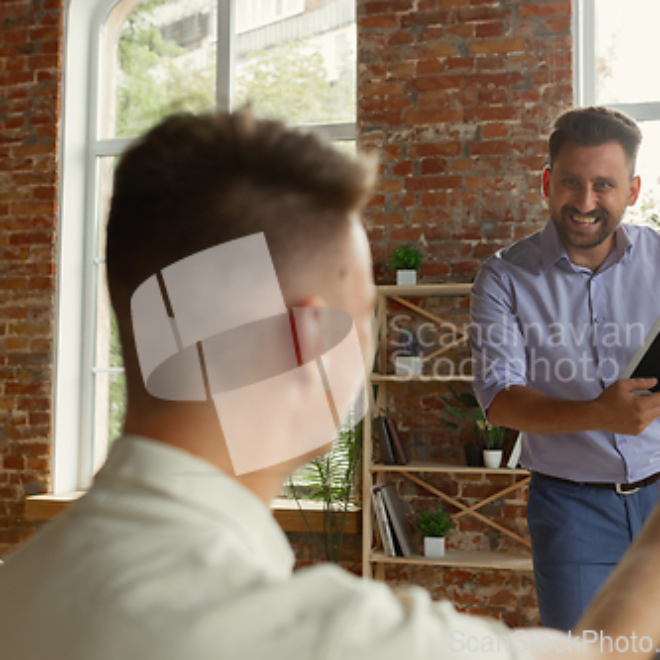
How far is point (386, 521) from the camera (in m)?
3.37
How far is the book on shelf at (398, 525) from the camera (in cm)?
342.0
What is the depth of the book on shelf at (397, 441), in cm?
344.9
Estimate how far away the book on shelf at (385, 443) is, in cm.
346.9
